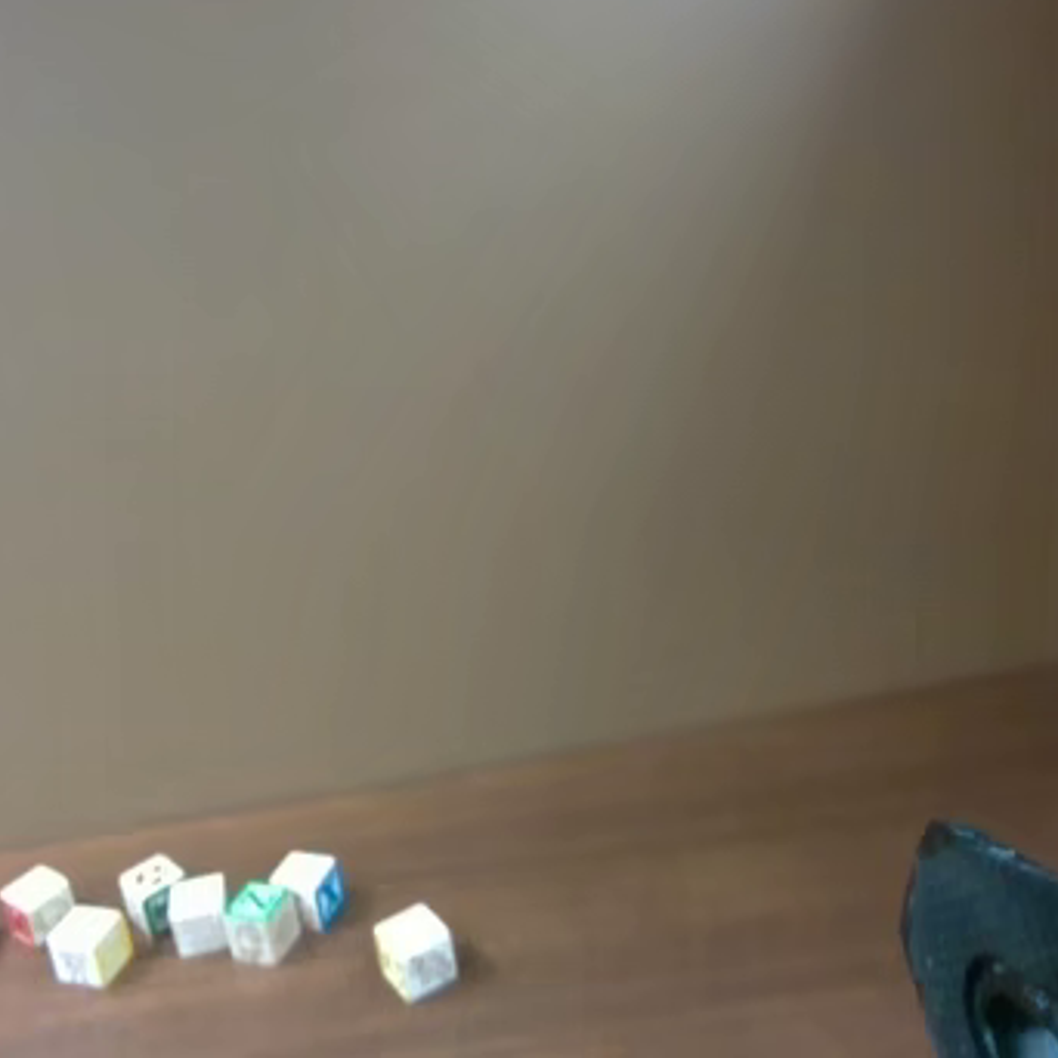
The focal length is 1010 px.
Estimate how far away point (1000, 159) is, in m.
0.621
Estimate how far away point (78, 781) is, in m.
0.688
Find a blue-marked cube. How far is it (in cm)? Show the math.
Pixel: (310, 877)
Edges: (290, 853), (339, 917)
Size in the image = sqrt((339 - 290)^2 + (917 - 853)^2) = 81 px
Actual size: about 4.5 cm
Distance = focal length * actual size / size in the image = 1010 * 4.5 / 81 = 56.1 cm
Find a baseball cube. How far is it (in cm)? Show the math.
Pixel: (412, 935)
Edges: (397, 914), (436, 991)
Size in the image = sqrt((436 - 397)^2 + (991 - 914)^2) = 86 px
Actual size: about 4.2 cm
Distance = focal length * actual size / size in the image = 1010 * 4.2 / 86 = 49.3 cm
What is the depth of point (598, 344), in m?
0.633
